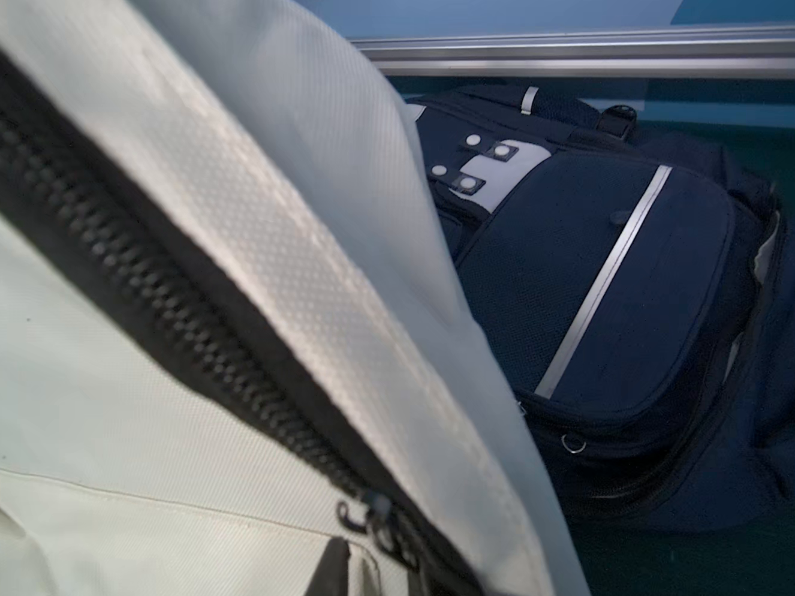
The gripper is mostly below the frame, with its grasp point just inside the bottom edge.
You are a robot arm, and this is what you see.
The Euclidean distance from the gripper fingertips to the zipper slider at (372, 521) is 31 mm.
